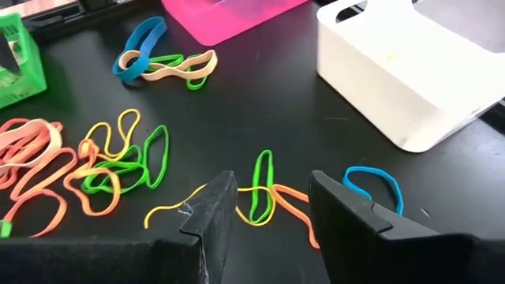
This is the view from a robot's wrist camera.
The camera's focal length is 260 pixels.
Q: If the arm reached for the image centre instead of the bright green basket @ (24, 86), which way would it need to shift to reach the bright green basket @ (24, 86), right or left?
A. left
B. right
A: A
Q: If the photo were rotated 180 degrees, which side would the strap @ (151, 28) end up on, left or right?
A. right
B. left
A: A
